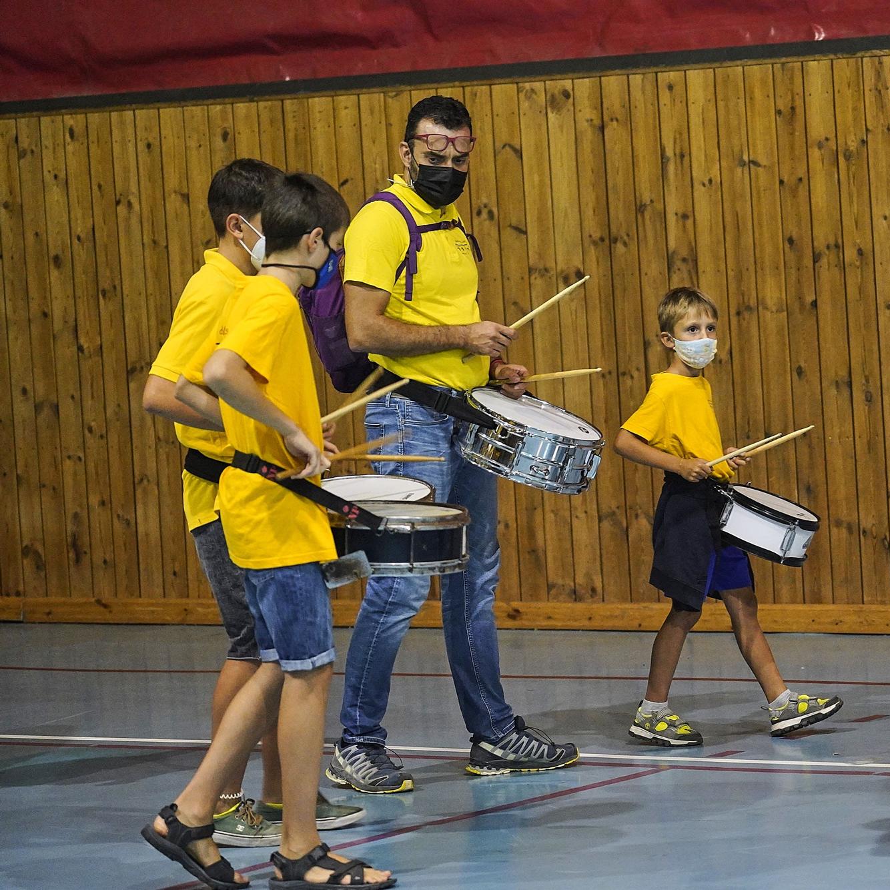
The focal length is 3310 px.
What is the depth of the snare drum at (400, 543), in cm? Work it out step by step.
Opposite edges: (335, 538), (467, 538)
Physical size ~ 31.7 cm
Size in pixels = 467 - 335 = 132 px
Distance from the camera = focal length * physical size / size in pixels = 3310 * 31.7 / 132 = 794.9 cm
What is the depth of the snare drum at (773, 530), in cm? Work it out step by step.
Opposite edges: (716, 487), (818, 527)
Physical size ~ 36.0 cm
Size in pixels = sqrt((818 - 716)**2 + (527 - 487)**2) = 110 px
Distance from the camera = focal length * physical size / size in pixels = 3310 * 36.0 / 110 = 1083.3 cm
